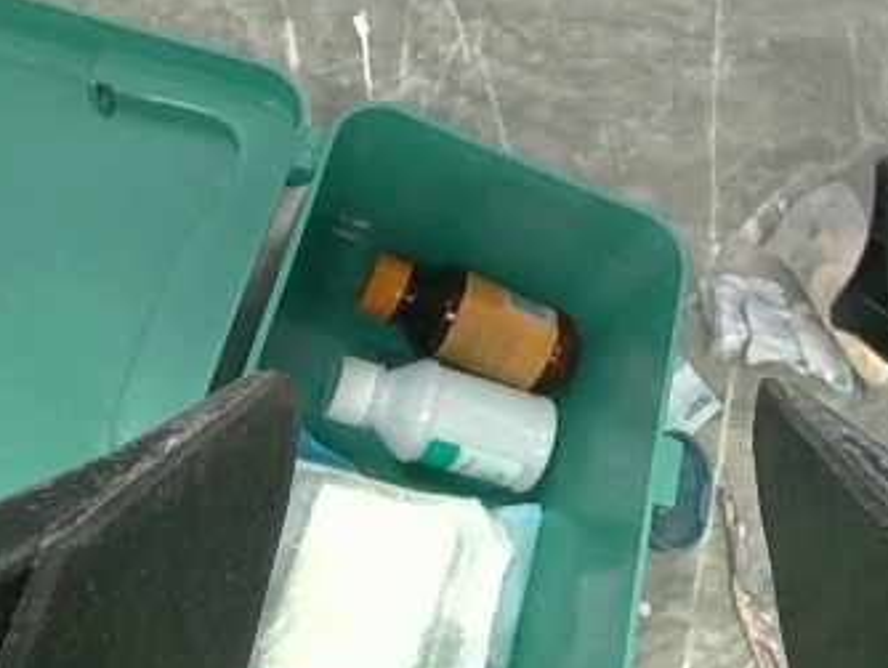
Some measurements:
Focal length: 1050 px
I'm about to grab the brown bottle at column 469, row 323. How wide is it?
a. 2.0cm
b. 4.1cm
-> b. 4.1cm
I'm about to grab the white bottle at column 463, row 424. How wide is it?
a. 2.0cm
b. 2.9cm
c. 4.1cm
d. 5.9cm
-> c. 4.1cm
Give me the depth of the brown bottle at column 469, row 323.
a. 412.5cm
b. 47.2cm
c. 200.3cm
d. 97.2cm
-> b. 47.2cm
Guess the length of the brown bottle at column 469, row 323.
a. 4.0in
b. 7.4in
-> a. 4.0in
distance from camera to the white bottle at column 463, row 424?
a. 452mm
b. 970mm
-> a. 452mm
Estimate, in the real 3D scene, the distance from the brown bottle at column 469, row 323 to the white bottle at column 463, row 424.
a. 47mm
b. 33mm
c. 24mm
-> a. 47mm
